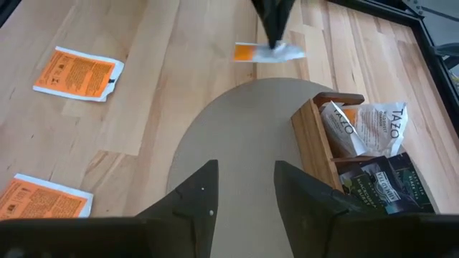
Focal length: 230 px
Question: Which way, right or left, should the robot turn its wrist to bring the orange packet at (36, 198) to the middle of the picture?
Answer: Left.

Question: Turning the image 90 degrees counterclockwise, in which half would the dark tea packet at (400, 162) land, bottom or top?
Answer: Top.

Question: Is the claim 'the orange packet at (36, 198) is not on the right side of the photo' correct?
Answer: Yes.

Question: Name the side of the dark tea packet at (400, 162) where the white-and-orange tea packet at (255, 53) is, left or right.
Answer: Left.

